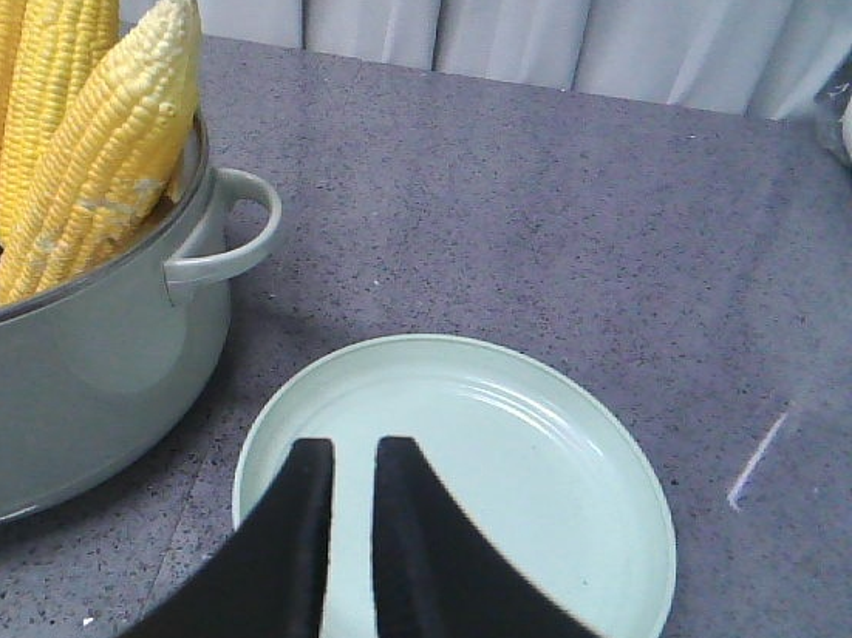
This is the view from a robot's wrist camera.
What's the move from fingertips to the corn at (107, 161), per gripper axis, in cm? The fingertips need to go 9.3 centimeters to the left, 1.7 centimeters up and 19.0 centimeters forward.
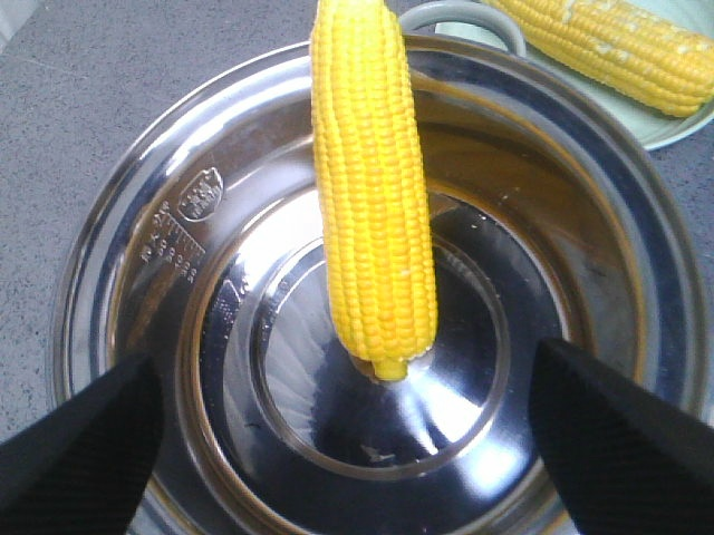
What's the move from fingertips to the light green plate, per gripper axis, in cm? The fingertips need to go 20.4 centimeters to the right, 0.9 centimeters up and 25.5 centimeters forward.
